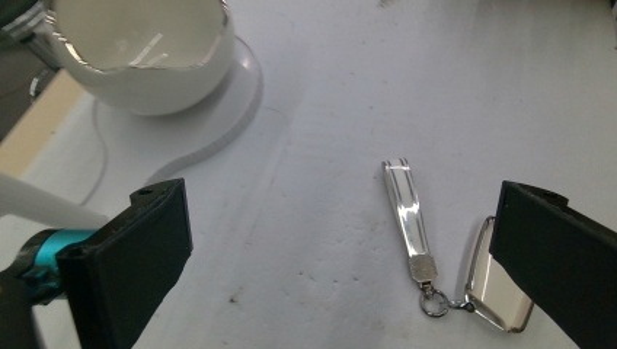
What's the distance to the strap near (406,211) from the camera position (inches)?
9.1 in

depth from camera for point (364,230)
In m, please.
0.233 m

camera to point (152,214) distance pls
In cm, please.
7.1 cm

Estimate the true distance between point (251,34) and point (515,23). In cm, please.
28.1 cm

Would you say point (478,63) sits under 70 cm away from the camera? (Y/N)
Y

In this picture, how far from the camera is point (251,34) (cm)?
36.3 cm

